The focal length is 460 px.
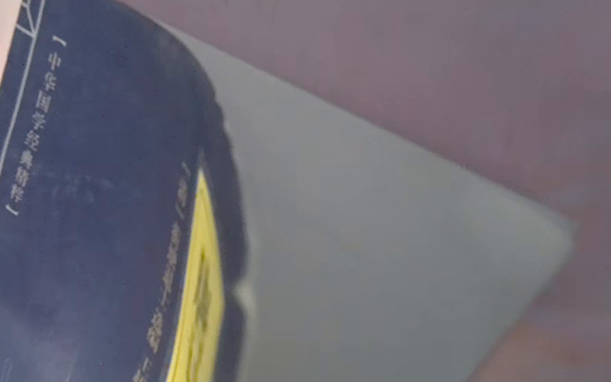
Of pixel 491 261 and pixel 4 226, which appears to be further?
pixel 4 226

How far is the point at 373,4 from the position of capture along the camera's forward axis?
0.104 metres

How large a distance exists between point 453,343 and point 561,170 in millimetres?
36

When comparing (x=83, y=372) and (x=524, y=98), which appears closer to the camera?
(x=524, y=98)

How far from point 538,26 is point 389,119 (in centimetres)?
2.8

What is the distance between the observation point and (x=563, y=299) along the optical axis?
103 mm

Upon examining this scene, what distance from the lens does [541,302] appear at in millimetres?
104

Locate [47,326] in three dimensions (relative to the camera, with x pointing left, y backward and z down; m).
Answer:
(0.078, -0.125, 0.039)

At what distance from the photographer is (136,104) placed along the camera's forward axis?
0.377ft

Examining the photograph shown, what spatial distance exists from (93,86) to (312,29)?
59 millimetres

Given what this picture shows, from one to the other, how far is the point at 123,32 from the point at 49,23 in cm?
2.5

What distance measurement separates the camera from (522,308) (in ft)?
0.342

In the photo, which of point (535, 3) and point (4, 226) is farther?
point (4, 226)

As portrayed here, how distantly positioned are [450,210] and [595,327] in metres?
0.030

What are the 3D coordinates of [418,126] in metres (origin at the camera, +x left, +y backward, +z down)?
(-0.021, -0.105, -0.012)

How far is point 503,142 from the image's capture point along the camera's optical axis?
103 mm

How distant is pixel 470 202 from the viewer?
0.342 feet

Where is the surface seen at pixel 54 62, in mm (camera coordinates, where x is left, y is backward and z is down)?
(70, -118, -35)

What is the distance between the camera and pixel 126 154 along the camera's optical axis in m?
0.116

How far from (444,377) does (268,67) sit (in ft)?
0.236

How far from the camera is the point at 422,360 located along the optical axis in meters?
0.108
